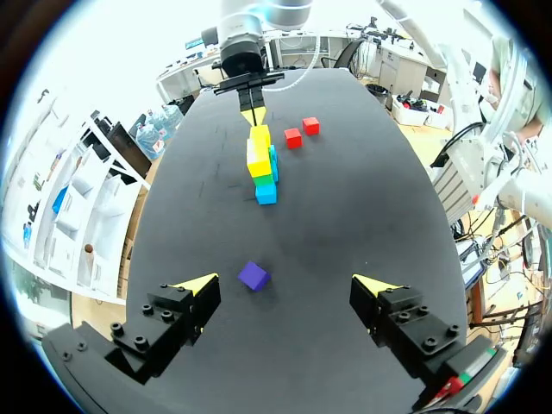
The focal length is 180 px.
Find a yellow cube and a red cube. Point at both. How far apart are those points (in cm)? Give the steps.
Yellow cube: pixel (257, 153), depth: about 26.1 cm
Red cube: pixel (294, 140), depth: about 36.0 cm
Offset in the image plane: about 8.7 cm
Depth offset = 36.0 - 26.1 = 9.9 cm
Distance = sqrt(offset in the image plane^2 + depth offset^2) = sqrt(8.7^2 + 9.9^2) = 13.2 cm
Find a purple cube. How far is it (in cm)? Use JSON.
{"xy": [254, 276], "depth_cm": 23.6}
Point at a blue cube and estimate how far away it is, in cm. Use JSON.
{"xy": [265, 193], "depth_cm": 29.7}
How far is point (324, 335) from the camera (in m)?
0.207
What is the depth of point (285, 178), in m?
0.341
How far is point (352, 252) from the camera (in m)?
0.260
